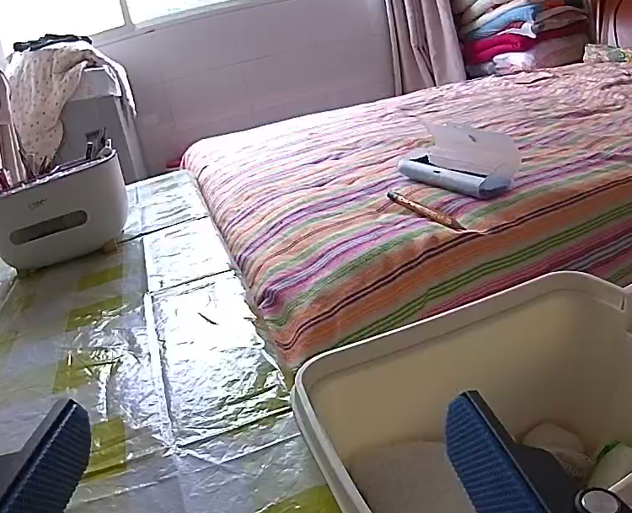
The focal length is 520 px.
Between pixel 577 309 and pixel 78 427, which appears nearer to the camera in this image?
pixel 78 427

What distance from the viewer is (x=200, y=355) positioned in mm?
342

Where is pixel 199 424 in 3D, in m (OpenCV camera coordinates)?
(-0.063, 0.093, 0.269)

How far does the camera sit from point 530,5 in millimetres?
2234

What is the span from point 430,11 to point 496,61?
498 millimetres

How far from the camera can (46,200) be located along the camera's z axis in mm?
595

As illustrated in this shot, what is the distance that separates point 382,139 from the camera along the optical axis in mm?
911

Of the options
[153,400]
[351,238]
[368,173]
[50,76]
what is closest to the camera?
[153,400]

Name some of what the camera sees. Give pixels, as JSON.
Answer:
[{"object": "trash", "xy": [547, 443]}]

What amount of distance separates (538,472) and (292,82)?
2.976m

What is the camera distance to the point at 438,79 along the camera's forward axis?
110.99 inches

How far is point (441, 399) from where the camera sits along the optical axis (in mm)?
311

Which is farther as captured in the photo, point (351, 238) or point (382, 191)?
point (382, 191)

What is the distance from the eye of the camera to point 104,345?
0.386 metres

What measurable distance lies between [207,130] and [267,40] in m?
0.625

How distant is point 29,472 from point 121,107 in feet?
7.755

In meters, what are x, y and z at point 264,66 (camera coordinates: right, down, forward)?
(-0.280, -1.075, 2.797)

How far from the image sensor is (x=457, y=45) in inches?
107.07
